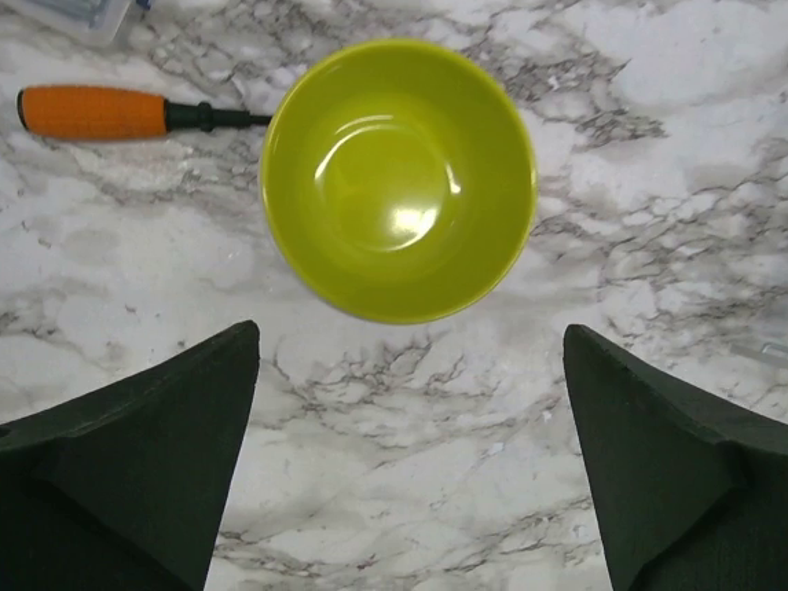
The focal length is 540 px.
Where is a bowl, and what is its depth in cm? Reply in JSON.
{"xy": [398, 168], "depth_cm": 25.6}
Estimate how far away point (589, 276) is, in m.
0.368
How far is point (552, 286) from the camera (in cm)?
36.1
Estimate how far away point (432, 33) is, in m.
0.323
